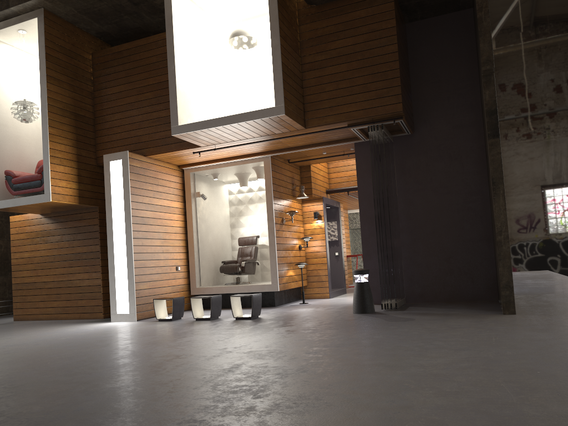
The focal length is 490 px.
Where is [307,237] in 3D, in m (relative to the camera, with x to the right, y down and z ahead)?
(0.50, 0.00, 10.76)

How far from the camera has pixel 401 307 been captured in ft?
27.1

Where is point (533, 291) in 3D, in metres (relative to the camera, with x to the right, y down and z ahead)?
(4.84, 1.04, 9.52)

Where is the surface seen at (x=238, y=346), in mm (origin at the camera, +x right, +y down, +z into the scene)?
(-487, 1172, 5291)

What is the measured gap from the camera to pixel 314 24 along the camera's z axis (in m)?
8.15

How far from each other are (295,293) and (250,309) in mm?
1551

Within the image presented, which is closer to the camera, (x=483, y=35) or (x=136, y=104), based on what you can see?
(x=483, y=35)

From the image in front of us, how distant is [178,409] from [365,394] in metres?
1.17

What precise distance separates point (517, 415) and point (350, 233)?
668 inches

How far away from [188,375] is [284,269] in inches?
240

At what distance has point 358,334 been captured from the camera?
5553 millimetres

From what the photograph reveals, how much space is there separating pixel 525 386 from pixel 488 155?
4.56 metres

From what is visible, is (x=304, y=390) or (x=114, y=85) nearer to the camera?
(x=304, y=390)

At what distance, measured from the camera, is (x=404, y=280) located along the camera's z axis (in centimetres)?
887

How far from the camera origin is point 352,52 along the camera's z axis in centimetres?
789

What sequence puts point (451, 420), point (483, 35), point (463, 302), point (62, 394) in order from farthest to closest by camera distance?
point (463, 302) > point (483, 35) > point (62, 394) > point (451, 420)

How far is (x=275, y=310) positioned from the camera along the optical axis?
913 cm

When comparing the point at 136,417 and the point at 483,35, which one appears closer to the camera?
the point at 136,417

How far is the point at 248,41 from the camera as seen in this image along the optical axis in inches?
339

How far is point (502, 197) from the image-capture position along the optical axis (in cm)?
647

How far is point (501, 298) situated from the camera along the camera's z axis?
6487 millimetres

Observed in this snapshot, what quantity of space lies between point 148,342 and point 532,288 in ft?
26.1

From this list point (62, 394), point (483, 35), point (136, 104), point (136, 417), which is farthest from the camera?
point (136, 104)
